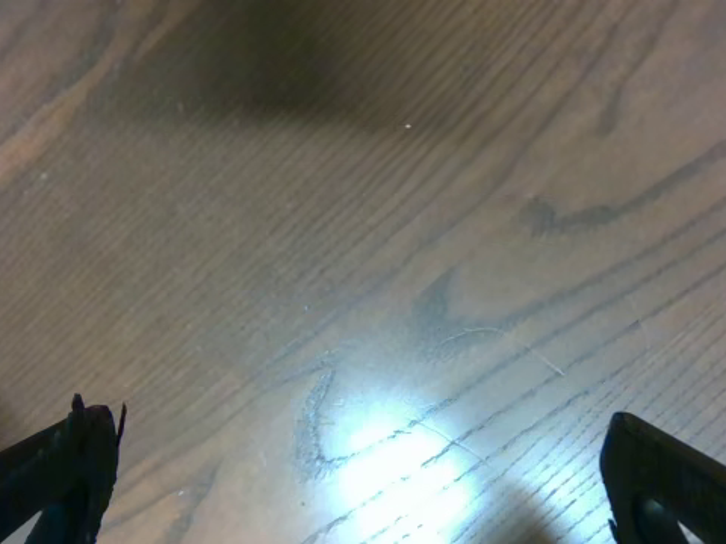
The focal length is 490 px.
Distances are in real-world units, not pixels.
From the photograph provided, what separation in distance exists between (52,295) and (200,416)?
0.330 ft

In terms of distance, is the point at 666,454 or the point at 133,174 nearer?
the point at 666,454

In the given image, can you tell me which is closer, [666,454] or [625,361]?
[666,454]

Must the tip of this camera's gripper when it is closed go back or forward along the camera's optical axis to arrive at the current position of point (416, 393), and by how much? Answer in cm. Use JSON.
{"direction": "forward", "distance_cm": 15.8}

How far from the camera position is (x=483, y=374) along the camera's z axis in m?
0.251

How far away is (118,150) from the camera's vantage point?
24.5 centimetres

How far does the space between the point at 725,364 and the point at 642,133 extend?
124 mm

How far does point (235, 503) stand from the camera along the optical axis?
26.3 cm

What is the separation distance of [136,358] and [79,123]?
0.124m

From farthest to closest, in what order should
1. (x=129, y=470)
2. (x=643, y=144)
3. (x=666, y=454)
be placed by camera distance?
(x=129, y=470)
(x=643, y=144)
(x=666, y=454)

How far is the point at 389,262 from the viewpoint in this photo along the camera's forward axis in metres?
0.246

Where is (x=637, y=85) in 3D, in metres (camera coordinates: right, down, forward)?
(0.131, -0.089, 0.233)

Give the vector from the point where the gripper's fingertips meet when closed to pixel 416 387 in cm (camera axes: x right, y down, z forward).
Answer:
(2.9, 2.5, 15.8)

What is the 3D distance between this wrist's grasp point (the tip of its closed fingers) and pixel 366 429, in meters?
0.168

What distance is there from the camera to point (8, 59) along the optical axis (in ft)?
0.796

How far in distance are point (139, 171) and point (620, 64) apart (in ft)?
0.790

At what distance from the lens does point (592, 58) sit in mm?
233

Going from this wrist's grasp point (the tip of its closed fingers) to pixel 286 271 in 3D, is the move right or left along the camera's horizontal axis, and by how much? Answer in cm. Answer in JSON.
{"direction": "left", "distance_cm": 3.8}

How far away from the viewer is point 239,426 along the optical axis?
0.258 m

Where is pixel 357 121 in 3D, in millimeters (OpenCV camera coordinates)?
(-3, -74, 240)

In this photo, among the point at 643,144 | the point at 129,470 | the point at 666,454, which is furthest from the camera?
the point at 129,470

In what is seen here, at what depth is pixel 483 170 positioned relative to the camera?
24.0 centimetres

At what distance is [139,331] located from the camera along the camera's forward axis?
25.5 cm

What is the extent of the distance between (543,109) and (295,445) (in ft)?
0.690

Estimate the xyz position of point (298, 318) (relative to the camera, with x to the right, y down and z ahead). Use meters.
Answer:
(-0.033, 0.024, 0.251)

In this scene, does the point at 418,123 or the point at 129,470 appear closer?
the point at 418,123

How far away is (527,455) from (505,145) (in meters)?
0.158
